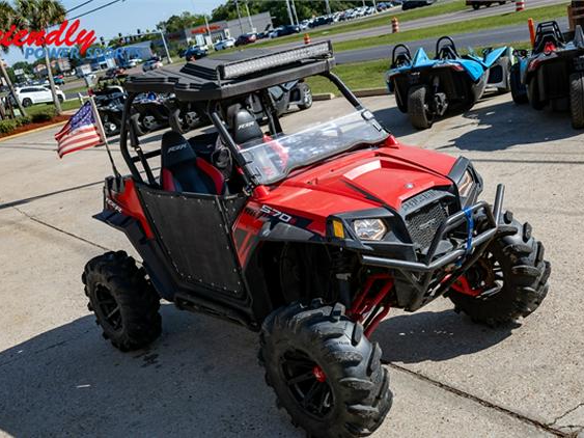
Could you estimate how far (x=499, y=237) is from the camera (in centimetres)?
455

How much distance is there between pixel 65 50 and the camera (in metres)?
45.6

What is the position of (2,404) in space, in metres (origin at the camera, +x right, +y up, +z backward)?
(-2.28, -1.46, -5.47)

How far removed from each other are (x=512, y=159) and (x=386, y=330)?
4.73 m

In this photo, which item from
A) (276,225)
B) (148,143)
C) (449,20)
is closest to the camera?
(276,225)

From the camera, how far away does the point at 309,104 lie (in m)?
10.3

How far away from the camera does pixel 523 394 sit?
162 inches

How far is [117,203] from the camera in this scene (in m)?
5.99

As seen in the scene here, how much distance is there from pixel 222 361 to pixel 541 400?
7.90 feet

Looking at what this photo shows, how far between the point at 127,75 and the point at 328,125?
1851 mm

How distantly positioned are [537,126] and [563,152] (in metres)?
1.62

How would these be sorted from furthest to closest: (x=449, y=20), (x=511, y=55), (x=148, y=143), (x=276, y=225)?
(x=449, y=20), (x=148, y=143), (x=511, y=55), (x=276, y=225)

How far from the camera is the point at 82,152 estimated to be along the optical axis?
19529 mm

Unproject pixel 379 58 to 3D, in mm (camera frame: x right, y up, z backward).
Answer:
(3320, 6106, -26351)

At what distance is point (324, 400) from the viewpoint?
3995 millimetres

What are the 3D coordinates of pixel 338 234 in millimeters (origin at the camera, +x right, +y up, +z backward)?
(255, -82, -3779)

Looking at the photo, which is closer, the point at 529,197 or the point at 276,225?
the point at 276,225

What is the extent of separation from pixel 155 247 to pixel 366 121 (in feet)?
6.48

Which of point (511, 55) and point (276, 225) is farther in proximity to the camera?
point (511, 55)

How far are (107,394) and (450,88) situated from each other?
879cm

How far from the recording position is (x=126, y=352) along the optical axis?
5894 millimetres

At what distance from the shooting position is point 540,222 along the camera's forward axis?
6802 mm

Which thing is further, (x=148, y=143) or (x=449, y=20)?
(x=449, y=20)
